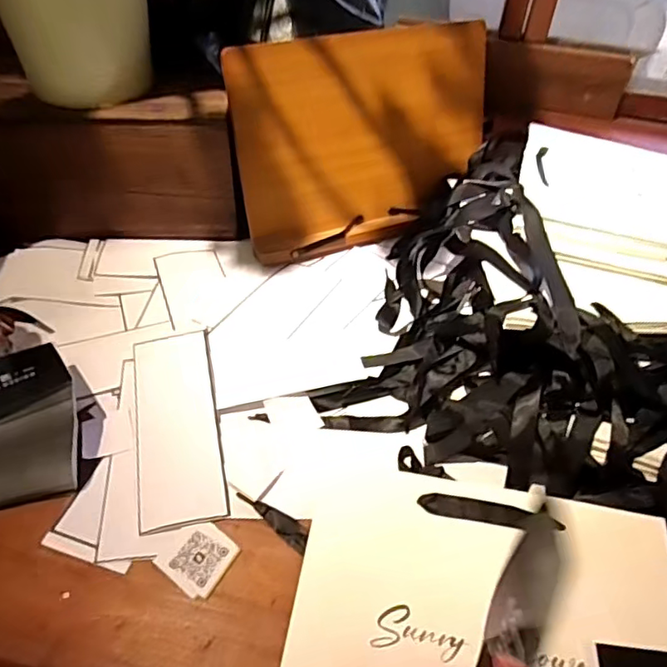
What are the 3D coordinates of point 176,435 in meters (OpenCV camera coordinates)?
(-0.141, 0.092, 0.517)

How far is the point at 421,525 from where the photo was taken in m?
0.46

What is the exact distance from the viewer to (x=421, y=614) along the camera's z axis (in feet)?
1.36

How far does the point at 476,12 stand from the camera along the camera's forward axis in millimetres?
934

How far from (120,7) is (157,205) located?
205 millimetres

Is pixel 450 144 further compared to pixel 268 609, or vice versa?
pixel 450 144

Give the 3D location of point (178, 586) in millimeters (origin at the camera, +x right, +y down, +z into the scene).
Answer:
(-116, 189, 431)

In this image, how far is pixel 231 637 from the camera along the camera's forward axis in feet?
1.35

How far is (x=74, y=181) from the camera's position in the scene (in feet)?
2.17

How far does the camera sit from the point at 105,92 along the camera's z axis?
2.014 ft

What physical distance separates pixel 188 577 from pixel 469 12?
92.6cm

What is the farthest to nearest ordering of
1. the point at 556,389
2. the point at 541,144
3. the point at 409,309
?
the point at 541,144 → the point at 409,309 → the point at 556,389

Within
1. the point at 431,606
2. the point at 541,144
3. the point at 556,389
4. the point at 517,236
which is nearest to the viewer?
the point at 431,606

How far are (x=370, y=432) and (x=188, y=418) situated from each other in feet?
0.55

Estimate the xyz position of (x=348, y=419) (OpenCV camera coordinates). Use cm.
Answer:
(1.4, 7.9, 53.1)

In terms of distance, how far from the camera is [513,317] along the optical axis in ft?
1.55

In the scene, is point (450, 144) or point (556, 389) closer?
point (556, 389)

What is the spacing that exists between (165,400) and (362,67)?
42.7 cm

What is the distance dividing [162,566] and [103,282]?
33.5 centimetres

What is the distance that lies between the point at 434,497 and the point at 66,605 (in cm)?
29.2

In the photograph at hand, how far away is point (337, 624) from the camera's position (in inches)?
16.21

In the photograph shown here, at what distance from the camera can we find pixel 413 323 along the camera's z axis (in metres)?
0.61
